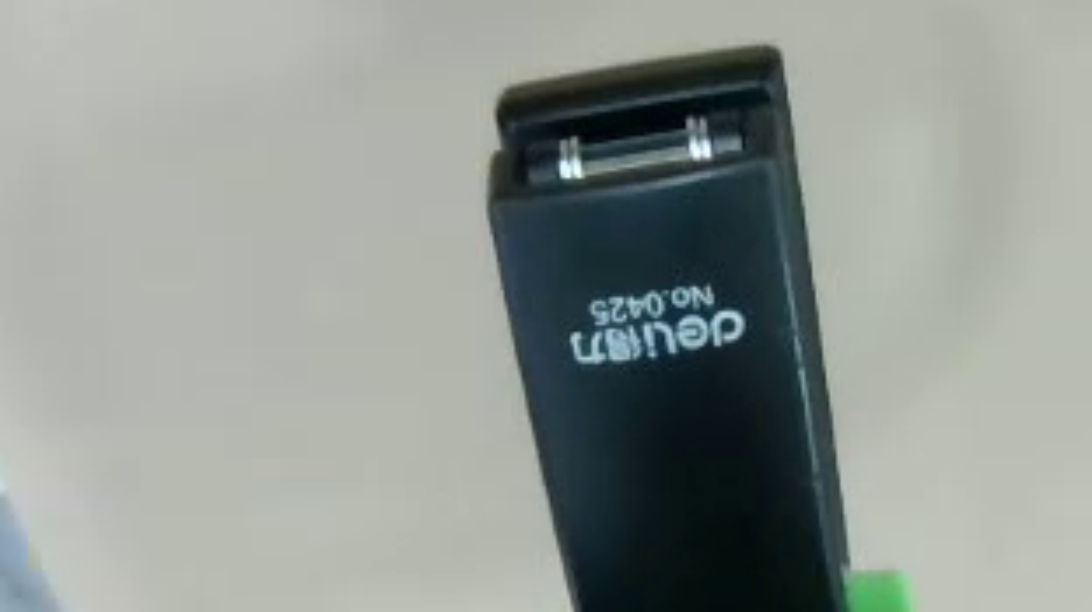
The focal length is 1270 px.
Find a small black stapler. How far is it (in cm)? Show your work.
Location: (670, 466)
Edge pixels: (566, 568), (843, 526)
Size in pixels = √((843 − 566)² + (568 − 526)²) = 280 px
Physical size ≈ 2.6 cm
Distance = focal length × physical size ÷ size in pixels = 1270 × 2.6 ÷ 280 = 11.8 cm
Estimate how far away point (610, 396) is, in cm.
11.4
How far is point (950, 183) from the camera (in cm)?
29.6
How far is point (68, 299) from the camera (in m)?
0.302
